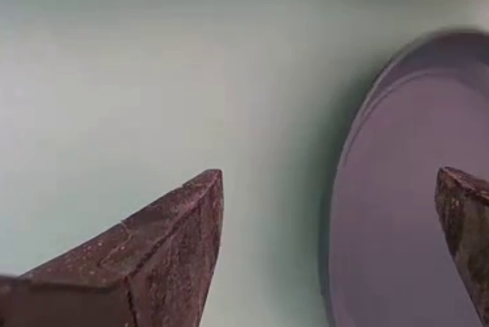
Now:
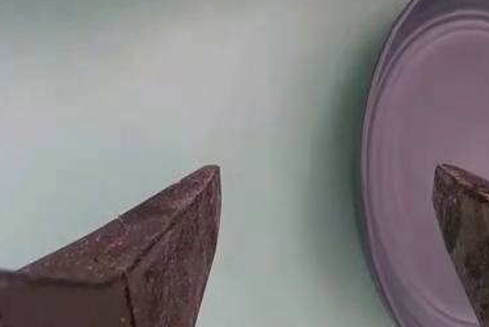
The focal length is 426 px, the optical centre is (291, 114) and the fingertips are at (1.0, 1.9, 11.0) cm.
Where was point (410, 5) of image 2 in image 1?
[399, 56]
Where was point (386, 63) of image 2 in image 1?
[368, 104]
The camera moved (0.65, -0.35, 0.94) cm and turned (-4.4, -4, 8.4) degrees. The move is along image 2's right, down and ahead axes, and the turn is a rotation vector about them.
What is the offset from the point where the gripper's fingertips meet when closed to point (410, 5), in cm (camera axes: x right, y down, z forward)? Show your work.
Match in image 1: (399, 56)
Lens distortion: small, but the point shifts too little to triangulate reliably
Depth ~ 16.4 cm
Right of the camera = (x - centre x) * depth / focal length = (410 - 291) * 16.4 / 426 = 4.6 cm
Down from the camera = (y - centre y) * depth / focal length = (5 - 114) * 16.4 / 426 = -4.2 cm
From the fingertips = (right, down, depth) - fingertips = (4.6, -4.2, 16.4) - (1.0, 1.9, 11.0) = (3.6, -6.1, 5.4) cm
Would the fingertips close on that exact spot? no
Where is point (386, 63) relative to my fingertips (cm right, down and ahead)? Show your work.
Match in image 1: (368, 104)
Lens distortion: small
With the camera's turn undone = (368, 104) rotated by (4.4, 4, -8.4) degrees = (395, 57)
Disparity in x = 395 - 386 = 9 px, too small to triangulate
Depth ~ 17.5 cm
Right of the camera = (x - centre x) * depth / focal length = (386 - 291) * 17.5 / 426 = 3.9 cm
Down from the camera = (y - centre y) * depth / focal length = (63 - 114) * 17.5 / 426 = -2.1 cm
From the fingertips = (right, down, depth) - fingertips = (3.9, -2.1, 17.5) - (1.0, 1.9, 11.0) = (2.9, -4.0, 6.5) cm
Would the fingertips close on that exact spot? no
